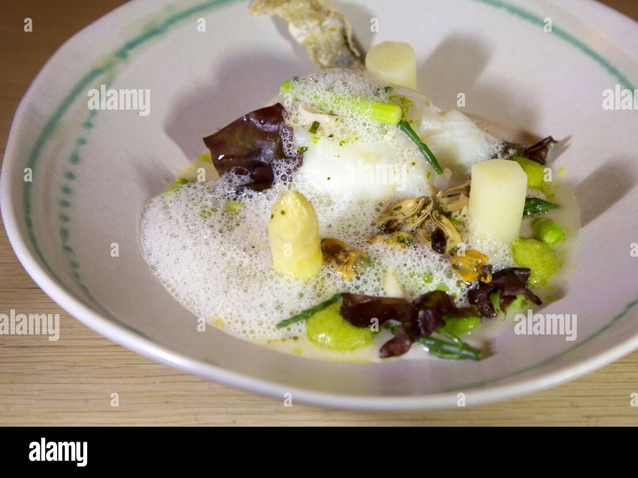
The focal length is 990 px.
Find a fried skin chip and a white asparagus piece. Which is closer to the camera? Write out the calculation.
Fried skin chip: pixel (312, 21), depth ≈ 40.7 cm
White asparagus piece: pixel (295, 236), depth ≈ 32.3 cm
Comparison: 32.3 < 40.7
Closer to the camera: white asparagus piece
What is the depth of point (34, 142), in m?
0.34
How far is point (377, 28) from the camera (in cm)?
42.3
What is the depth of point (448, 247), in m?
0.35
